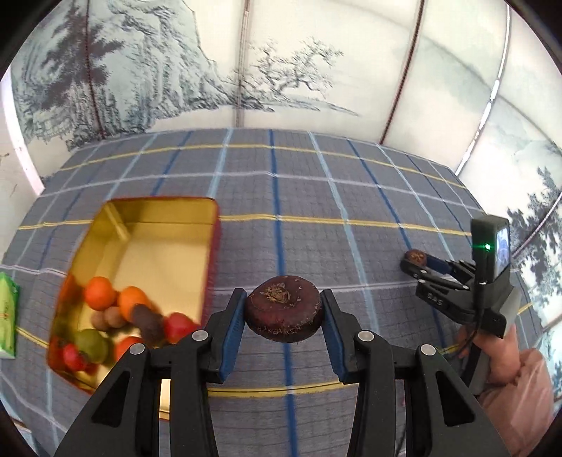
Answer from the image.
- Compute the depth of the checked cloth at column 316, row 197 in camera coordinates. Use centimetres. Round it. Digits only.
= 34
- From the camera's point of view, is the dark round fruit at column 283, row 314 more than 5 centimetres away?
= yes
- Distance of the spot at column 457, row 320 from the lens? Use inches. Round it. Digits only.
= 6
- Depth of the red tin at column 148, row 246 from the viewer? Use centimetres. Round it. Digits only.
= 24
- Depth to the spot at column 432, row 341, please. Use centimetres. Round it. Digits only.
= 20
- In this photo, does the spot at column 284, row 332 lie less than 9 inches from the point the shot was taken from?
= yes
